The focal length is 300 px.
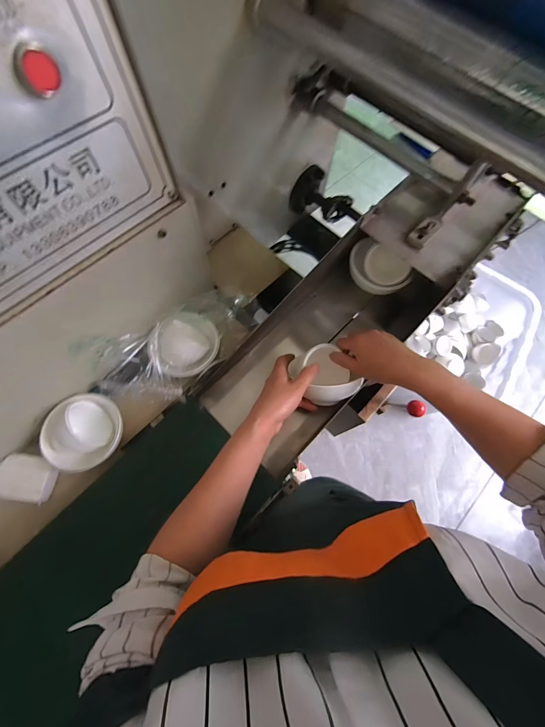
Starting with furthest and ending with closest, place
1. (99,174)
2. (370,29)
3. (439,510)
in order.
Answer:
(439,510), (370,29), (99,174)

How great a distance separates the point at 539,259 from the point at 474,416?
1882 mm

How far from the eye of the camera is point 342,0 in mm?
372

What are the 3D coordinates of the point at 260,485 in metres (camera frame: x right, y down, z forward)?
(-0.018, 0.179, 0.445)

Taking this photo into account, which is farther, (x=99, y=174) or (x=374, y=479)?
(x=374, y=479)

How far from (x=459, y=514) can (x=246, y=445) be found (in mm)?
1301

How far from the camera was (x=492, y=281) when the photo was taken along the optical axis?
1159 mm

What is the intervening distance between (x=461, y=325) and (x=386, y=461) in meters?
0.633

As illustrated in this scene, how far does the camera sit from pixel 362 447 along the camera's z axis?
1.304 metres

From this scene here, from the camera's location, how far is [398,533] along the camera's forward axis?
24.1 centimetres

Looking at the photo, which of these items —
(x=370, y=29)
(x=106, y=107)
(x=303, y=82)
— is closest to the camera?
(x=106, y=107)

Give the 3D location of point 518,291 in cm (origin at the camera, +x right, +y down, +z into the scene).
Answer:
(89.9, -26.4, 110.7)

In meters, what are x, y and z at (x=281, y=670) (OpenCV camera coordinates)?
(0.005, 0.164, 0.162)

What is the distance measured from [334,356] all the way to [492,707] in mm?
350

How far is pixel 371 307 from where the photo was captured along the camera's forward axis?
578 millimetres

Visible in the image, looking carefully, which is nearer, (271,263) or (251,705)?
(251,705)

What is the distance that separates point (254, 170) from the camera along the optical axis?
1.956ft

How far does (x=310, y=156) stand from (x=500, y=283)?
35.99 inches

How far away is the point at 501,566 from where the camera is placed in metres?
0.209

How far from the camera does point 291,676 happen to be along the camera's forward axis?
15.9cm

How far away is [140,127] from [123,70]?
0.142 feet

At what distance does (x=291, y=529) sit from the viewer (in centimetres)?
49.3

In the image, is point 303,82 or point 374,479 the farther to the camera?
point 374,479
